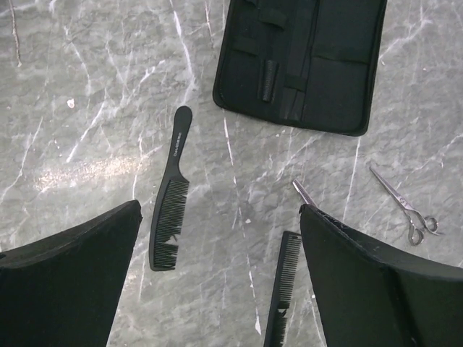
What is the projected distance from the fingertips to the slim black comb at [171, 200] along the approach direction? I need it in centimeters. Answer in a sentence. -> Only counting the approach direction, the slim black comb at [171, 200] is forward of the fingertip plane by 11.6cm.
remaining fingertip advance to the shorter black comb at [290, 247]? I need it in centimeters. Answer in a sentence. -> In the gripper's forward direction, the gap from the tips to the shorter black comb at [290, 247] measures 8.8cm.
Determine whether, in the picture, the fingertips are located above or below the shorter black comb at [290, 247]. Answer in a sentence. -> In the picture, the fingertips are above the shorter black comb at [290, 247].
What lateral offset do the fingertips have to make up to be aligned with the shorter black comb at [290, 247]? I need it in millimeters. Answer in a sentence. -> With respect to the gripper tips, the lateral displacement of the shorter black comb at [290, 247] is 86mm right.
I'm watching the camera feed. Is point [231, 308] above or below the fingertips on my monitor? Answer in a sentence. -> In the photo, point [231, 308] is below the fingertips.
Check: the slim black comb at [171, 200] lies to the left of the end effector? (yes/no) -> Yes.
